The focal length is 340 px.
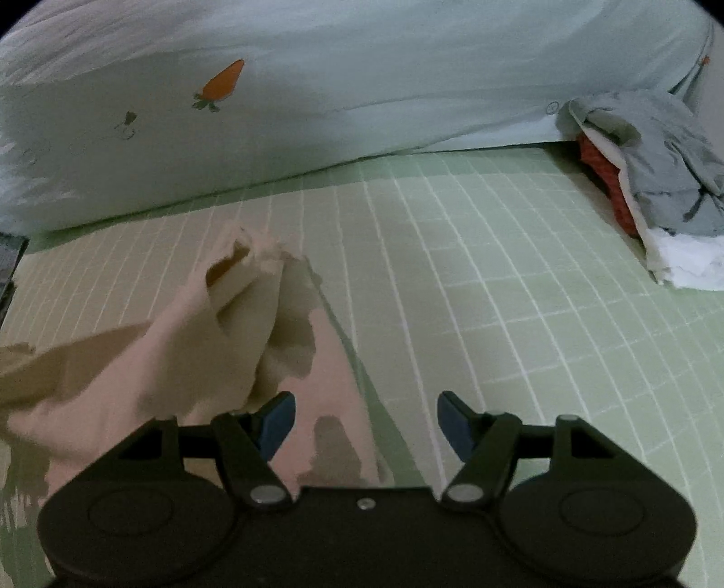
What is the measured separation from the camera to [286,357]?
0.226 meters

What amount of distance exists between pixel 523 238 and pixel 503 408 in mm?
191

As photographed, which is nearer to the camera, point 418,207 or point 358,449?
point 358,449

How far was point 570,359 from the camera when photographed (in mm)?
223

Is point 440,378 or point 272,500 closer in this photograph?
point 272,500

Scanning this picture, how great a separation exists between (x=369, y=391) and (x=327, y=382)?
2.7cm

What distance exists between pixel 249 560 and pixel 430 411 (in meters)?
0.176

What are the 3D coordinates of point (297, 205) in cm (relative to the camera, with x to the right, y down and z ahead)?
(-8.4, -12.1, 35.8)

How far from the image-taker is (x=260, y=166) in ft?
1.215

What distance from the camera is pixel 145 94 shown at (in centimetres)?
23.4

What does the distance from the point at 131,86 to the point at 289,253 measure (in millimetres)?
262

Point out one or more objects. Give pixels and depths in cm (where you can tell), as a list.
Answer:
- pink garment [181,344]
- green grid-patterned sheet [498,272]: 28.3 cm

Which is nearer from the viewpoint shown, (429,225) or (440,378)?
(440,378)

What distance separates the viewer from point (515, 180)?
394 mm

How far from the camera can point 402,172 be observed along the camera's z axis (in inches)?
15.71

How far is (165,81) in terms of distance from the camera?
230mm

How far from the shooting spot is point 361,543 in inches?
1.73

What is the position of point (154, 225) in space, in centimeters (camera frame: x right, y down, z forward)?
(-28.1, -11.3, 35.9)
